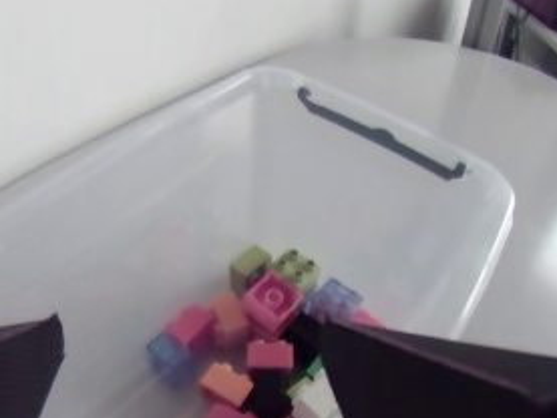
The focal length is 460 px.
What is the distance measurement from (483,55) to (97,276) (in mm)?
864

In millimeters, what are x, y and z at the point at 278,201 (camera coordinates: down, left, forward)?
(-5, 0, 351)

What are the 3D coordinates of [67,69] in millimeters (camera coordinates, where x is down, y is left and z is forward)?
(-159, 230, 452)

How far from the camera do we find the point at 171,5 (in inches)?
20.44

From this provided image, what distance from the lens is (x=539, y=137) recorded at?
0.62 metres

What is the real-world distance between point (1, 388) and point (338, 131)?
262mm

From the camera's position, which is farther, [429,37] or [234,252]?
[429,37]

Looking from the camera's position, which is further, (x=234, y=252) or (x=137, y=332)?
(x=234, y=252)

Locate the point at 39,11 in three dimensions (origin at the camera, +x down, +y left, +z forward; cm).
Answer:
(-20.6, 23.5, 38.7)

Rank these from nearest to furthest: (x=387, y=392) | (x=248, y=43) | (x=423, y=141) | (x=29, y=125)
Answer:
(x=387, y=392) < (x=423, y=141) < (x=29, y=125) < (x=248, y=43)

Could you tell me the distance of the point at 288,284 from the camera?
33.5 cm

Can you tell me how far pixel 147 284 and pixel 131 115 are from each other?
1.130ft

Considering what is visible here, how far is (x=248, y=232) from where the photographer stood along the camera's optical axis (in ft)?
1.20

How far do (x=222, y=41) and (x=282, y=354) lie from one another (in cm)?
47.6

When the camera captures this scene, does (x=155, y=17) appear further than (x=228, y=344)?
Yes

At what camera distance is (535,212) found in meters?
0.50

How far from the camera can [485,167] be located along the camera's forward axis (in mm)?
245

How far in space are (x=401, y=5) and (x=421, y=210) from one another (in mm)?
908

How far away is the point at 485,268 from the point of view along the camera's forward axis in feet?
0.62

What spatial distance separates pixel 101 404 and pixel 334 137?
0.816ft

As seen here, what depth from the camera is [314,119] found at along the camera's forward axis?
0.30m

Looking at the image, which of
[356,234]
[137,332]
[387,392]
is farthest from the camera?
[356,234]

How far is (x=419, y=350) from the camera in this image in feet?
0.23
